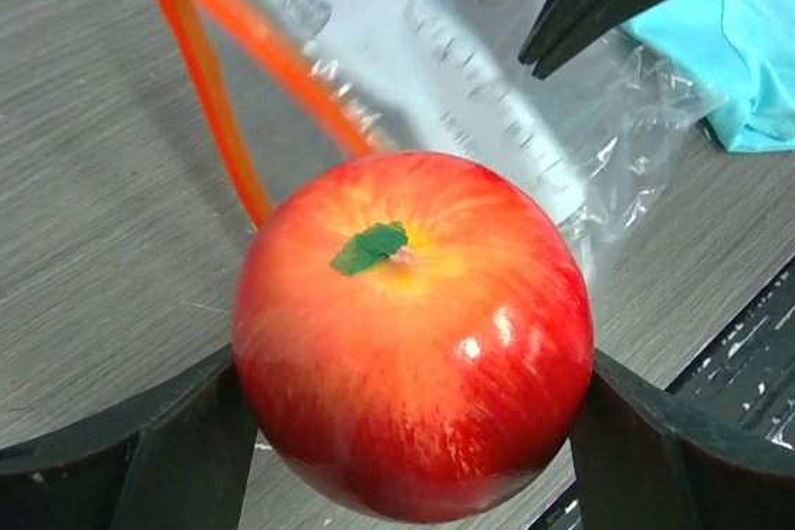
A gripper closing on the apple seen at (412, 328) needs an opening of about 7cm.
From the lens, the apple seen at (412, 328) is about 10cm away.
